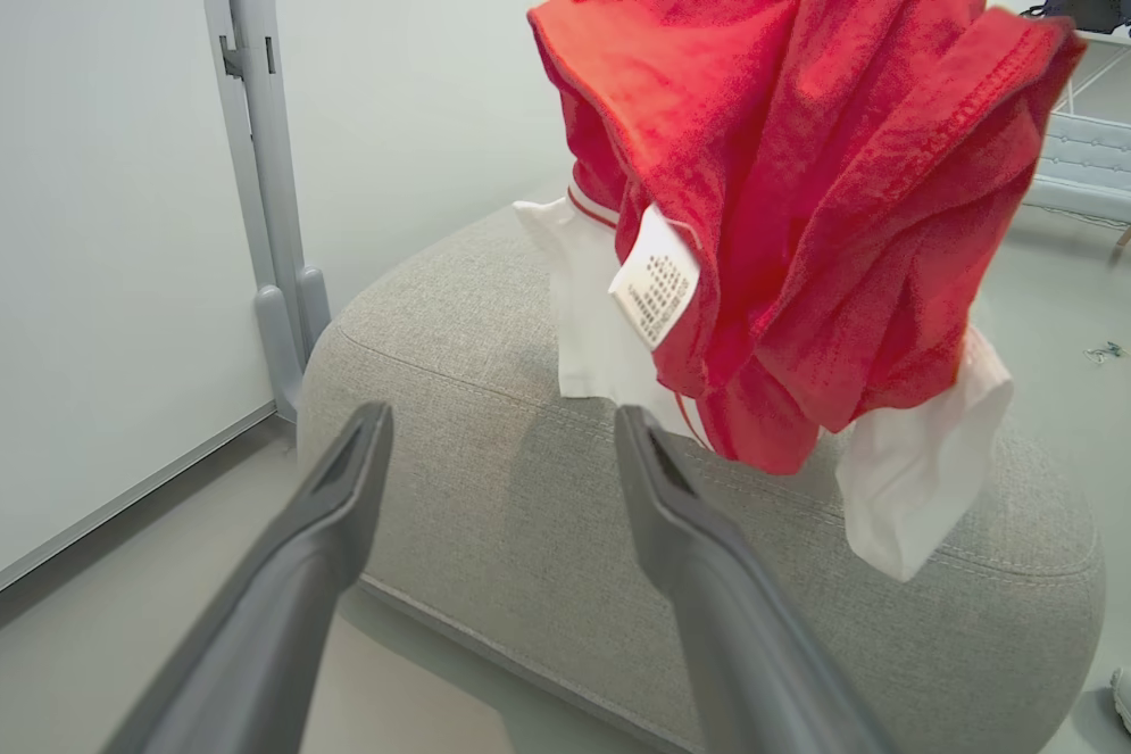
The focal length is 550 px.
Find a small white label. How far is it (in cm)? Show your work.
Position in the image: (655, 282)
Edge pixels: (624, 263), (691, 296)
Size in pixels = √((691 − 624)² + (296 − 263)²) = 75 px
True size ≈ 2.1 cm
Depth = focal length × true size ÷ size in pixels = 550 × 2.1 ÷ 75 = 15.4 cm
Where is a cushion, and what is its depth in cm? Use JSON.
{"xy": [964, 644], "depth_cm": 27.6}
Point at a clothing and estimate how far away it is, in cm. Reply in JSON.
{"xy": [822, 126], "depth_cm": 14.4}
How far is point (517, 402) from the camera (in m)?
0.359
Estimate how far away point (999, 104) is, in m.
0.132
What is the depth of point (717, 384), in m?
0.191
